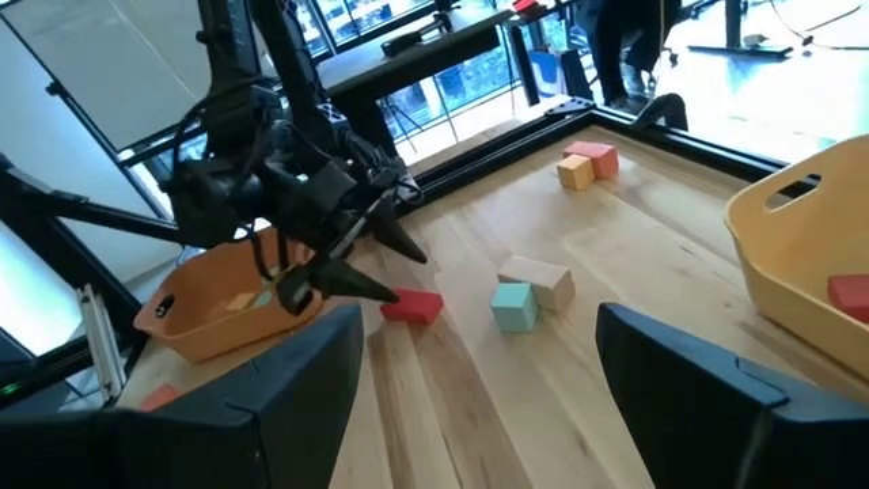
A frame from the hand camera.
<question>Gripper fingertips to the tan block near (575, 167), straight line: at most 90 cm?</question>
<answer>yes</answer>
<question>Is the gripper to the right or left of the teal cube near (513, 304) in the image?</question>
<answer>left</answer>
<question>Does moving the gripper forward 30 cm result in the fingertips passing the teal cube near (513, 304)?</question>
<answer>yes</answer>
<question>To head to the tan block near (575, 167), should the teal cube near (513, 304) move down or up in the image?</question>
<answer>up</answer>
